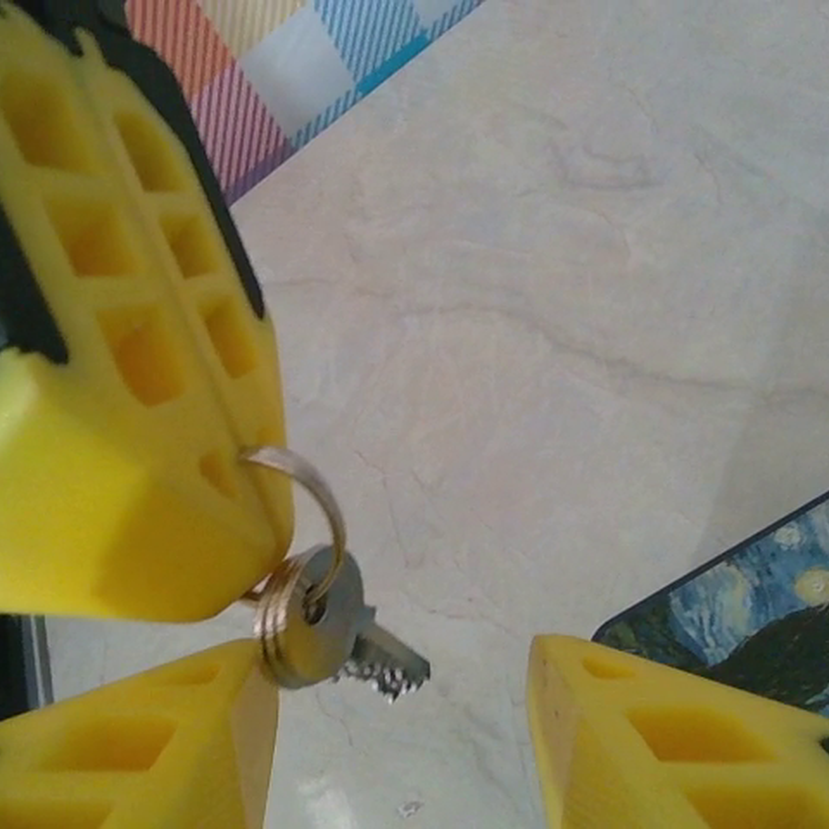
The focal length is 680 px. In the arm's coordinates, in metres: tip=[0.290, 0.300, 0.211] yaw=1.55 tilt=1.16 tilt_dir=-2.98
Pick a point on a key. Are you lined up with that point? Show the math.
Key: at (322, 639)
Spot straight below the gripper: (400, 672)
Error right in the picture ≈ -0.004 m
Error up in the picture ≈ 0.000 m
Picture right, in the arm's axes = (cos(yaw), sin(yaw)) = (cos(1.55), sin(1.55)) = (0.021, 1.000)
Picture up, in the arm's axes = (-sin(yaw), cos(yaw)) = (-1.000, 0.021)
Move = error right × picture right + error up × picture up = -0.004 × (0.021, 1.000) + 0.000 × (-1.000, 0.021) = (0.000, -0.004) m
New position = tip + move = (0.290, 0.300) + (0.000, -0.004) = (0.290, 0.296) m
Length of the move = √(0.000² + (-0.004)²) = 0.004 m
Lined up (within 0.02 m)? 0.004 < 0.02, so yes
